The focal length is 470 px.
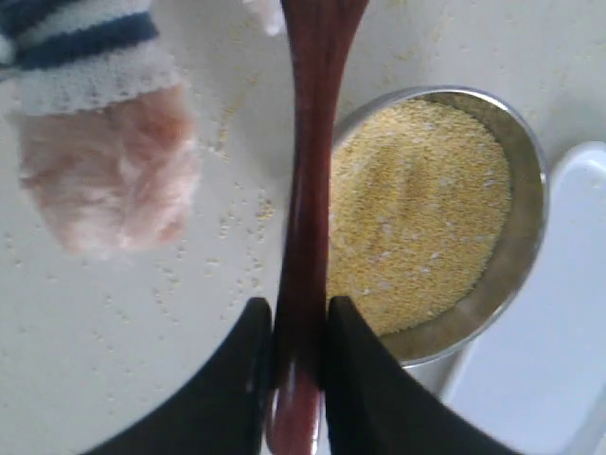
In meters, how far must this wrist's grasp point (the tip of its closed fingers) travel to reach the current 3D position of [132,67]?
0.087

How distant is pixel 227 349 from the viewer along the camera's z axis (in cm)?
9.0

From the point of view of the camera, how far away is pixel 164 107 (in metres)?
0.138

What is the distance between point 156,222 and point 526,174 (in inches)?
7.56

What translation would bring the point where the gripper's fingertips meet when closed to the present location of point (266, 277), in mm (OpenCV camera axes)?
(-20, 8, 152)

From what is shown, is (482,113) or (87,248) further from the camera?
(482,113)

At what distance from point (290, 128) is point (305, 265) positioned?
0.157 meters

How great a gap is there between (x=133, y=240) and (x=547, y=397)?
38.1 cm

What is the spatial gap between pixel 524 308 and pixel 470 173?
152 millimetres

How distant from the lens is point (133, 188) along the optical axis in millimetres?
125

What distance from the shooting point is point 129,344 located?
256 mm

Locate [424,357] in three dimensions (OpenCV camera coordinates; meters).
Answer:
(0.064, 0.077, 0.241)

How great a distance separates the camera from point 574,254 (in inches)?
13.63

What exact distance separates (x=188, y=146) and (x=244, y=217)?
122 mm

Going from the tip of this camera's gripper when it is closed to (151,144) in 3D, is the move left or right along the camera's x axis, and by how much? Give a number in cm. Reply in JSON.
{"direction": "left", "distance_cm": 4.1}

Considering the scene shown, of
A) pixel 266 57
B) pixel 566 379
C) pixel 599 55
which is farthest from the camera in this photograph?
pixel 566 379

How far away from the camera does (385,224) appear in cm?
24.7

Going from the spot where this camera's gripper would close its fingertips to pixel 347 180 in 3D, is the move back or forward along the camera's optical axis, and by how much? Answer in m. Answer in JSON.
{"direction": "forward", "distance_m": 0.109}

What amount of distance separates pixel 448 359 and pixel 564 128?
0.580ft

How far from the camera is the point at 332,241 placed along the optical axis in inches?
9.10

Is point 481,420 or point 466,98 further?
point 481,420

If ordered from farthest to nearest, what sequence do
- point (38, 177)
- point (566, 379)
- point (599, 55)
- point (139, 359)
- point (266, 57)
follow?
point (566, 379), point (599, 55), point (139, 359), point (266, 57), point (38, 177)

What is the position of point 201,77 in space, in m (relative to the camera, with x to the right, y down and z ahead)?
(-0.050, -0.065, 0.233)

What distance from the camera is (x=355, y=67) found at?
0.255m

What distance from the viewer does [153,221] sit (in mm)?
130

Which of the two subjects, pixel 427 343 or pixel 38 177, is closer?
pixel 38 177

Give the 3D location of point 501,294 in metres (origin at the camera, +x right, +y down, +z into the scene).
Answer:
(0.107, 0.046, 0.251)
